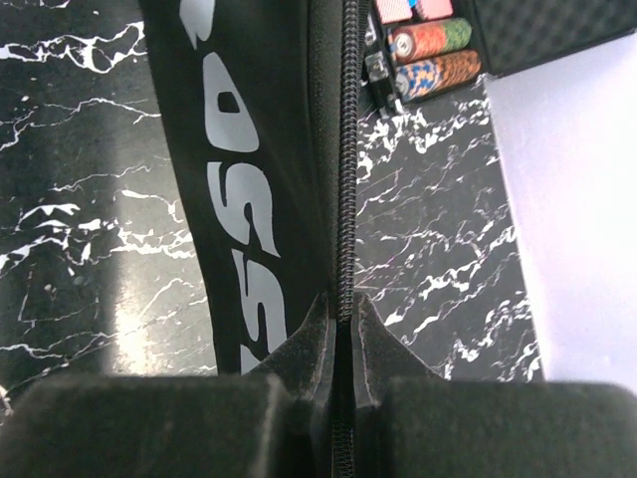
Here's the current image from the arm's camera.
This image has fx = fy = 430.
1. Work out how far the spot at pixel 75,255 is from the camera's viewpoint. (in inches) Roughly is fine. Digits only.
13
2. Give the 3D distance separating the spot at pixel 233,424 and the spot at pixel 75,255. (in inches) Roughly is fine. Digits only.
13
3. Please report the distance between the lens and the spot at pixel 554,127. (in inches) Roughly is fine. Digits only.
25
4. Could you estimate how far the spot at pixel 430,335 is from the camera, in inches? Roughly is fine. Digits only.
22
5. Estimate the camera's range to the spot at pixel 130,325. (in inches) Roughly is fine. Digits only.
13
6. Need depth of the spot at pixel 123,119 from the camera. (in inches) Roughly is fine. Digits only.
14
7. Determine whether the spot at pixel 53,178 or the spot at pixel 233,424 is closer to the camera.
spot at pixel 233,424
